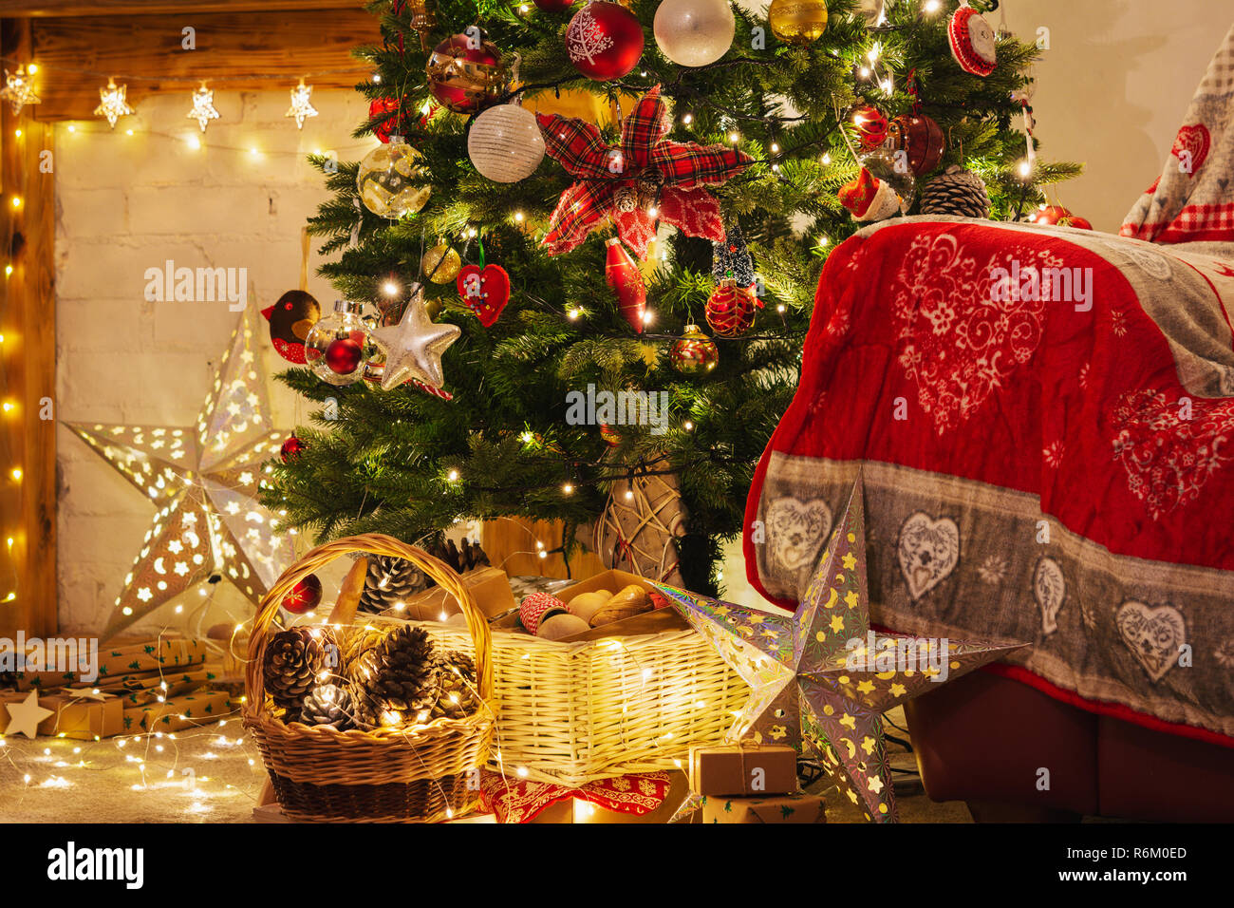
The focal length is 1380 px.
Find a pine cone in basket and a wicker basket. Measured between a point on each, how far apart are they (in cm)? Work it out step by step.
Pine cone in basket: pixel (393, 678), depth ~ 152.1 cm
Wicker basket: pixel (378, 754), depth ~ 146.6 cm
Difference in the image plane ~ 7.1 cm
Depth difference = 152.1 - 146.6 = 5.5 cm
Total distance = sqrt(difference in the image plane**2 + depth difference**2) = sqrt(7.1**2 + 5.5**2) = 9.0 cm
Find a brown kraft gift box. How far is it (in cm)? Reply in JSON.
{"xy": [764, 809], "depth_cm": 135.6}
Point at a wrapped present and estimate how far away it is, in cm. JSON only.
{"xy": [584, 800], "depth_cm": 155.4}
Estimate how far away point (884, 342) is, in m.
1.419
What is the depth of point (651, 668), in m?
1.601
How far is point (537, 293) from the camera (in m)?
1.893
